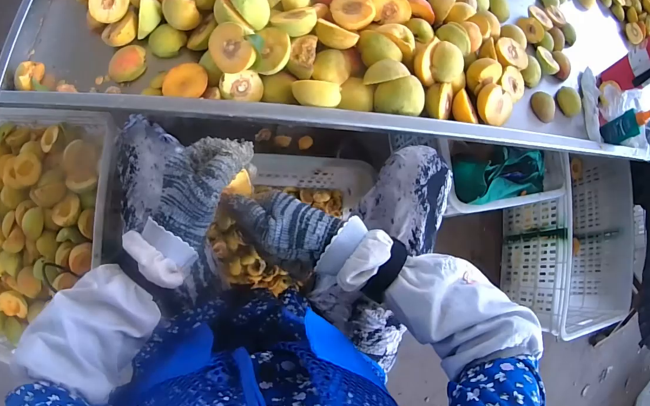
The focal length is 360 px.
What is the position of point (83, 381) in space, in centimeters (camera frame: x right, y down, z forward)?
(-20.0, 17.0, 24.1)

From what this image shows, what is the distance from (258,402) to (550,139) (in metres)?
0.577

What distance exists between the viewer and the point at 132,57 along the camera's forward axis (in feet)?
1.416

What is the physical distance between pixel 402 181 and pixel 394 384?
678 millimetres

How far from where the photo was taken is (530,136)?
0.522 meters

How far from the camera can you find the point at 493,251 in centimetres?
98.9

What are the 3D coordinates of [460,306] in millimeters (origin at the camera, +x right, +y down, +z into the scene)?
(131, 101, 322)

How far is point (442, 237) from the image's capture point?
38.28 inches

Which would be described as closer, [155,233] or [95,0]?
[155,233]

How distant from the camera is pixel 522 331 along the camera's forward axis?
0.283 meters

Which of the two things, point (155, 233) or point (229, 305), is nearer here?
point (155, 233)

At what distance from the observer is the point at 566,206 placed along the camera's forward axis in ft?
2.366

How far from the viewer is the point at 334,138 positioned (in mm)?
921

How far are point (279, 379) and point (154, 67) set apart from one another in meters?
0.447

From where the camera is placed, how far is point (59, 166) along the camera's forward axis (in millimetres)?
567

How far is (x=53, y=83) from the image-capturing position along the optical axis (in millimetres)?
433

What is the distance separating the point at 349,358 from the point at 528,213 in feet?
2.678

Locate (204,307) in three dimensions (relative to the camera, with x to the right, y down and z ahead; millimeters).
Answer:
(-164, 152, 479)

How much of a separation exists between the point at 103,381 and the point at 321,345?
8.00 inches

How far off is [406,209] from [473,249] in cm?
64.5
